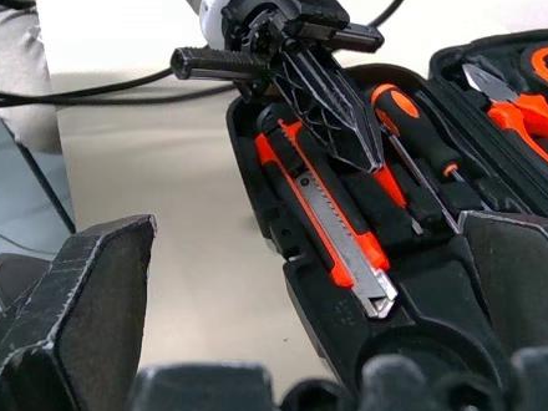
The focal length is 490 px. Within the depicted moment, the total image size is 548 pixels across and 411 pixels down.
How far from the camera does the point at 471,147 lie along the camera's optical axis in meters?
0.292

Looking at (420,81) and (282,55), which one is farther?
(420,81)

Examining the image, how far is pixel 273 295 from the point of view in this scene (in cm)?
24.7

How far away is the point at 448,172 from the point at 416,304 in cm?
9.3

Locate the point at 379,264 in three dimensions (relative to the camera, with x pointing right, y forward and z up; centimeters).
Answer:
(5.0, 23.6, -2.8)

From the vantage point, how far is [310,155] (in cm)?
28.4

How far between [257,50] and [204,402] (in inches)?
8.45

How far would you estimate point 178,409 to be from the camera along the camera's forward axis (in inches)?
1.85

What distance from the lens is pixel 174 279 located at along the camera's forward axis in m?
0.253

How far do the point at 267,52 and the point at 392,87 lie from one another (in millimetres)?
122

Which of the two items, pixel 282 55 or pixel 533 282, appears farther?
pixel 282 55

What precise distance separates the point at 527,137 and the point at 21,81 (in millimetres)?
897

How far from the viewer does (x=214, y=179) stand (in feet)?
0.985

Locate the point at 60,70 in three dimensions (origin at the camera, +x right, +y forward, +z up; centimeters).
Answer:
(-16.5, 38.2, 10.4)

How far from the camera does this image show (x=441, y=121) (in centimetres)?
30.6

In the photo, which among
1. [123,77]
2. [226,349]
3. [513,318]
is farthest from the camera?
[123,77]

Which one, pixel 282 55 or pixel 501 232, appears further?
pixel 282 55

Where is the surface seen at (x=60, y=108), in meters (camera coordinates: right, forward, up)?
(-0.151, 0.349, 0.068)

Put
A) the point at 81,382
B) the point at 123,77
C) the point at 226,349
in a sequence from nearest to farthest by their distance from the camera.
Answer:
the point at 81,382 → the point at 226,349 → the point at 123,77

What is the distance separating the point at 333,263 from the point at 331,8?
0.121 m

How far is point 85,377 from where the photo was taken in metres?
0.062

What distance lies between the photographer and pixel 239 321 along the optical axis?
0.237 meters
